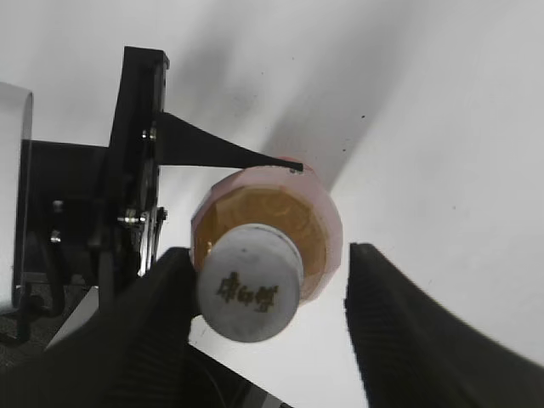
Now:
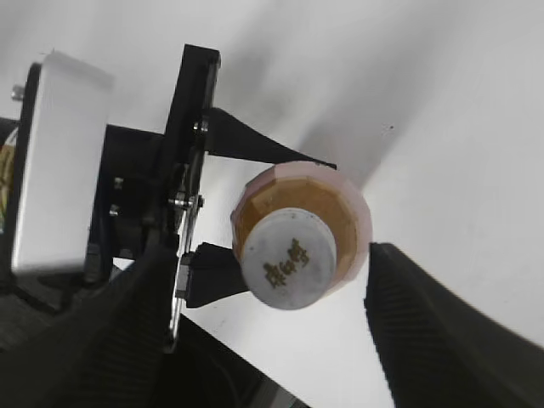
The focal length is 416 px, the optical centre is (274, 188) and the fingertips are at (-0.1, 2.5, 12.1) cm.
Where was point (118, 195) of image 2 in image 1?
[59, 219]
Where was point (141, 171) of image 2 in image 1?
[85, 189]
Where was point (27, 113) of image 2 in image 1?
out of view
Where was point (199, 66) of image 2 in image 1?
[142, 69]
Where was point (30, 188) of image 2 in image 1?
out of view
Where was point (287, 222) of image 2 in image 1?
[246, 245]
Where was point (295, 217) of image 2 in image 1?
[256, 238]
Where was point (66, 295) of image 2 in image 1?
[21, 326]
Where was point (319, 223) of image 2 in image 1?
[281, 244]
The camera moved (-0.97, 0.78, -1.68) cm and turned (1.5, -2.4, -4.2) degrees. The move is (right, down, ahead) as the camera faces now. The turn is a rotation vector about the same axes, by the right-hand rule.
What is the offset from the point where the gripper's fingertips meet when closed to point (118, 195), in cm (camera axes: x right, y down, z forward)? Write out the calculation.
Same point in image 1: (59, 219)
Lens distortion: small
Corrected for the turn = (59, 219) rotated by (-1.5, 2.4, 4.2) degrees = (78, 214)
Shift in x = 78 - 118 = -40 px
Pixels from centre = 78 - 274 = -196 px
Depth = (focal length * move right - pixels from centre * move ahead) / shift = (416 * (-0.97) - (-196) * (-1.68)) / (-40) = (-403.52 - 329.28) / (-40) = -732.8 / (-40) = 18.3 cm
Right of the camera = (x - centre x) * depth / focal length = (118 - 274) * 18.3 / 416 = -6.9 cm
Down from the camera = (y - centre y) * depth / focal length = (195 - 188) * 18.3 / 416 = 0.3 cm
From the fingertips = (right, down, depth) - fingertips = (-6.9, 0.3, 18.3) - (-0.1, 2.5, 12.1) = (-6.8, -2.2, 6.2) cm
Between the fingers? no
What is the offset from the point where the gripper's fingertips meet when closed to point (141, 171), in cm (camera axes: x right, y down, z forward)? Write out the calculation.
Same point in image 1: (85, 189)
Lens distortion: small
Corrected for the turn = (85, 189) rotated by (-1.5, 2.4, 4.2) degrees = (106, 187)
Shift in x = 106 - 141 = -35 px
Pixels from centre = 106 - 274 = -168 px
Depth = (focal length * move right - pixels from centre * move ahead) / shift = (416 * (-0.97) - (-168) * (-1.68)) / (-35) = (-403.52 - 282.24) / (-35) = -685.76 / (-35) = 19.6 cm
Right of the camera = (x - centre x) * depth / focal length = (141 - 274) * 19.6 / 416 = -6.3 cm
Down from the camera = (y - centre y) * depth / focal length = (171 - 188) * 19.6 / 416 = -0.8 cm
From the fingertips = (right, down, depth) - fingertips = (-6.3, -0.8, 19.6) - (-0.1, 2.5, 12.1) = (-6.2, -3.3, 7.5) cm
Between the fingers? no
